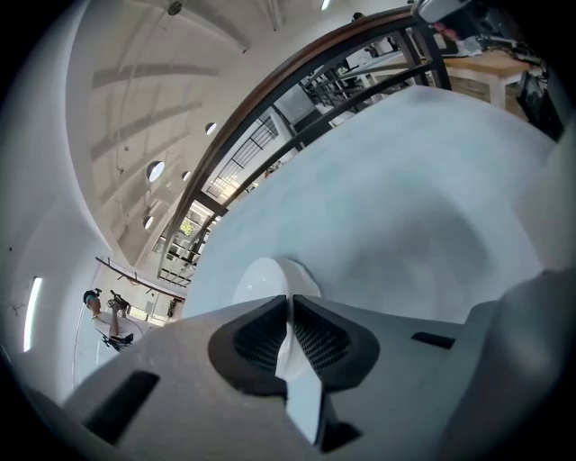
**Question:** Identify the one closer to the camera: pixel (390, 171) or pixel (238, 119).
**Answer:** pixel (390, 171)

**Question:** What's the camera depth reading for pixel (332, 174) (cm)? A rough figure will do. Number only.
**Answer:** 22

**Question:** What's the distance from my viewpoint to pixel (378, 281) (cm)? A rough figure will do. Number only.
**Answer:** 10

